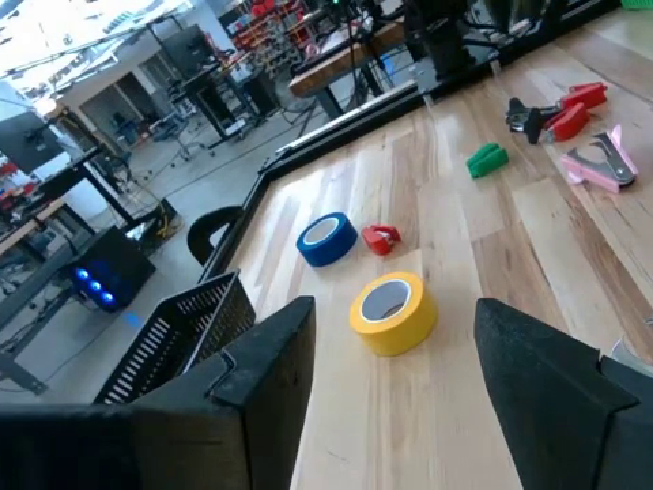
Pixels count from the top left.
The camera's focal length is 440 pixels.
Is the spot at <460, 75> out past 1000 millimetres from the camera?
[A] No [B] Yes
[A] No
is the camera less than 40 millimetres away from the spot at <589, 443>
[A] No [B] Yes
[A] No
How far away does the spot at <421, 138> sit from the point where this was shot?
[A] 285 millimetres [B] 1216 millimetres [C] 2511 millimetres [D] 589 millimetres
[D] 589 millimetres
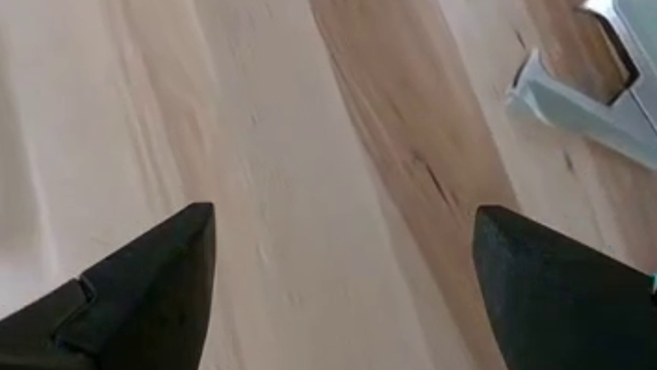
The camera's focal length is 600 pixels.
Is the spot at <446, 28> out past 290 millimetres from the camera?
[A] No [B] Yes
[A] No
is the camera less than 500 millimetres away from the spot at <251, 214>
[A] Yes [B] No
[A] Yes
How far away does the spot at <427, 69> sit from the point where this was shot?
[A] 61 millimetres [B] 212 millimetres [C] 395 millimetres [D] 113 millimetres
[B] 212 millimetres
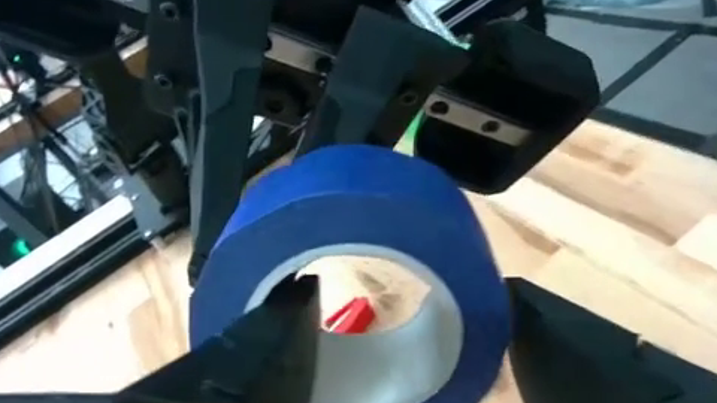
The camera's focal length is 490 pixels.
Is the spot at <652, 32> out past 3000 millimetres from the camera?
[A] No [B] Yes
[A] No
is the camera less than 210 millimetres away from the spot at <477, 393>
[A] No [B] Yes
[B] Yes
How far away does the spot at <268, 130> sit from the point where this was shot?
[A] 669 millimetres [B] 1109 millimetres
[A] 669 millimetres
